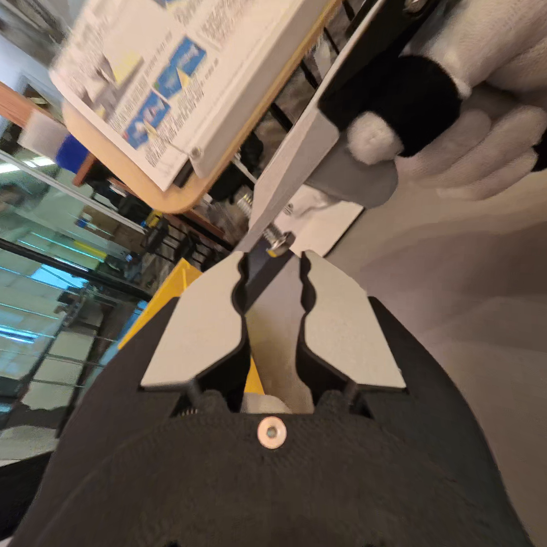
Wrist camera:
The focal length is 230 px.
Could you tell me how far apart the spot at x=450, y=328 and the spot at x=524, y=542 really are (m)? Number only. -> 0.15
Please determine whether the spot at x=37, y=409 is closer to the camera than the spot at x=450, y=328. (Y/N) -> N
What distance separates the spot at x=67, y=376 from the camera (m)? Number only. -> 4.03
closer to camera: the spot at x=422, y=233 or the spot at x=524, y=542? -> spot at x=524, y=542
I'm wondering how far the spot at x=67, y=376 is from the spot at x=208, y=244. In m, please. Number only. -> 3.80
Distance to the spot at x=43, y=441 exceeds distance to the spot at x=208, y=244 by how much (m)? Number only. -> 0.78
